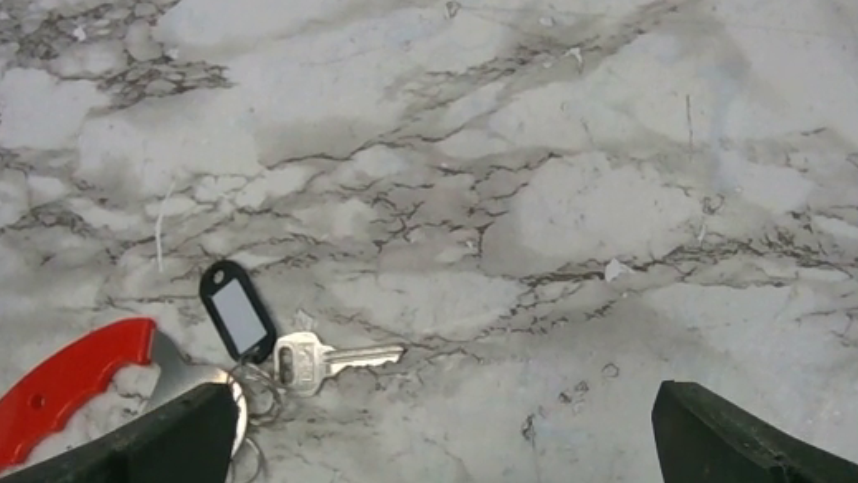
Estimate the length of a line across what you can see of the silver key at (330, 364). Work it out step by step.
True size: about 4.5 cm
Edge pixels: (273, 364), (382, 364)
Apparent size = 382 - 273 = 109 px
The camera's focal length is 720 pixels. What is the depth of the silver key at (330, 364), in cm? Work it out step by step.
Distance = focal length * true size / apparent size = 720 * 4.5 / 109 = 29.7 cm
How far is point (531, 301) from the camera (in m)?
0.269
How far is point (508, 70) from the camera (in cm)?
29.1
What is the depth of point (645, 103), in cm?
27.6
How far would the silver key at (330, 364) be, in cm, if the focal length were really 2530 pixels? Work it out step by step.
Distance = focal length * true size / apparent size = 2530 * 4.5 / 109 = 104.4 cm
